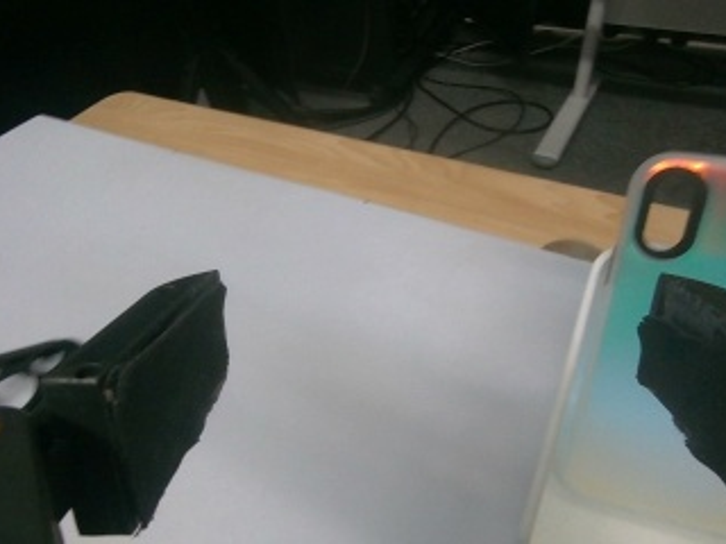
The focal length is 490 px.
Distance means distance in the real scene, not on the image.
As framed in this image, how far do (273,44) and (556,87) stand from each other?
928 mm

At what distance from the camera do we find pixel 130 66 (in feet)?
4.401

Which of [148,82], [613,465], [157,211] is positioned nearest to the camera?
[613,465]

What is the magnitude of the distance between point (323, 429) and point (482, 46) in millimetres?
1914

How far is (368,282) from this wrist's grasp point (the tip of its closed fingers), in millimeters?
204

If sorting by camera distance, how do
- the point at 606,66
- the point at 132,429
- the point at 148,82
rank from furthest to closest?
the point at 606,66 > the point at 148,82 > the point at 132,429

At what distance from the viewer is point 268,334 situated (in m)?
0.298

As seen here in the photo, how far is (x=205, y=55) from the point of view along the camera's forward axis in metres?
1.432

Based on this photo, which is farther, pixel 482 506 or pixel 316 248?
pixel 316 248

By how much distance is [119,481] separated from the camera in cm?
6.5

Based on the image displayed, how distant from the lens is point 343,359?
0.914 ft

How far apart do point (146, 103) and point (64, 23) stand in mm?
838

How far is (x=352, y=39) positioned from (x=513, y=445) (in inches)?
56.56

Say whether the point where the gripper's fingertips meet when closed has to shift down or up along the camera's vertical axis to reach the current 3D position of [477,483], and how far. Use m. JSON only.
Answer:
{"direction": "down", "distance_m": 0.091}

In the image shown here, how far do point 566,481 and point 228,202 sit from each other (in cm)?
30.0

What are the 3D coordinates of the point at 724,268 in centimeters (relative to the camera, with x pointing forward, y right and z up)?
(16.4, 12.5, 0.1)

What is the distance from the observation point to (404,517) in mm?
219

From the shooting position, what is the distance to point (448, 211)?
1.251 feet

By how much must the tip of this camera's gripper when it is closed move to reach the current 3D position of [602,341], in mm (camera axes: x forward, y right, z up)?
(72, 78, -20)

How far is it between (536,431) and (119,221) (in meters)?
0.335

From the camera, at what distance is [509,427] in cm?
24.0

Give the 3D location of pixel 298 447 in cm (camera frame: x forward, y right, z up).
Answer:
(24.7, -3.2, -8.8)

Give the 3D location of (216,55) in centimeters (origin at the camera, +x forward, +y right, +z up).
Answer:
(144.1, -42.2, 62.8)

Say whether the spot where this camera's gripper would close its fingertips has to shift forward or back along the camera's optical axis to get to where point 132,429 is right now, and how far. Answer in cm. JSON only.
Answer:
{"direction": "back", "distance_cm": 4.6}

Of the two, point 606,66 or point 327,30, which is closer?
point 327,30

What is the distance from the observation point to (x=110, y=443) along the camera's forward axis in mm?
63

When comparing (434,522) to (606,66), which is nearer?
(434,522)
